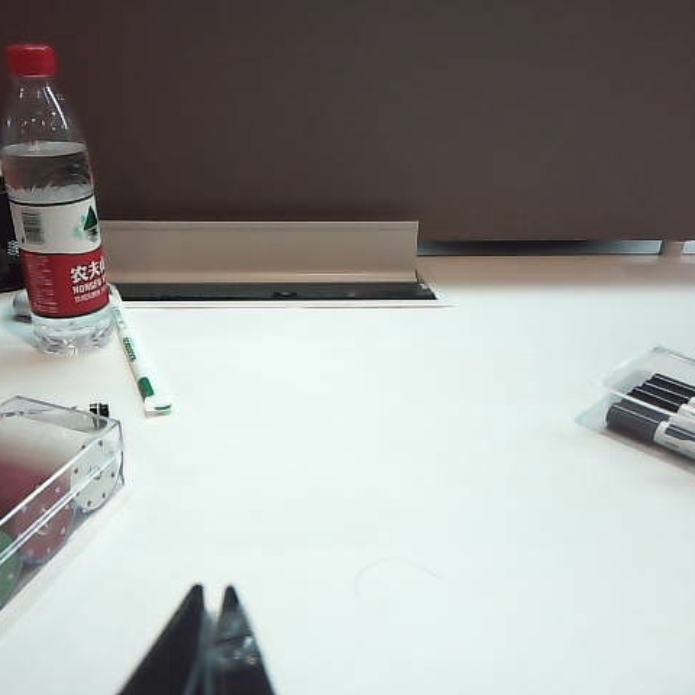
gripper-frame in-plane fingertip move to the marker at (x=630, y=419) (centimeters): right 24, down 17
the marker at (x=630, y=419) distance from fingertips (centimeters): 41
